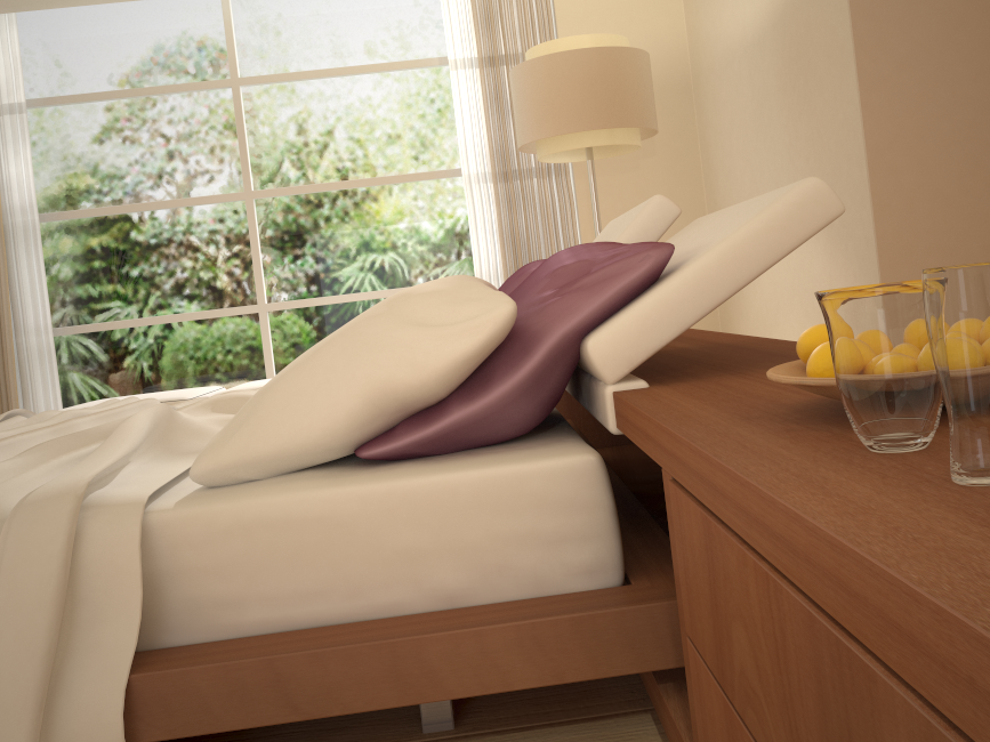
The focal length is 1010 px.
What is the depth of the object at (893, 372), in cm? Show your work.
Edge pixels: (868, 285), (898, 452)
Actual size: about 14.7 cm
Size in the image = sqrt((898 - 868)^2 + (452 - 285)^2) = 170 px
Distance = focal length * actual size / size in the image = 1010 * 14.7 / 170 = 87.3 cm
